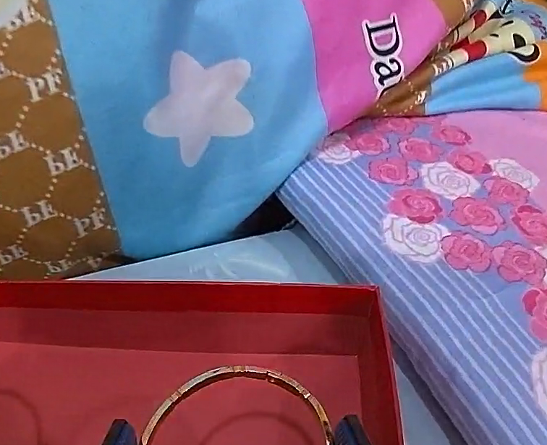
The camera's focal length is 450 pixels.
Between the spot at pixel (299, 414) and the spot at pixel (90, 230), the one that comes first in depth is the spot at pixel (299, 414).
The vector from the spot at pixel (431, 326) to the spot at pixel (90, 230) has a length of 18 centimetres.
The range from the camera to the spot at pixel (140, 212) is 24 centimetres.
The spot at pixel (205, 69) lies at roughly 22 centimetres from the camera.
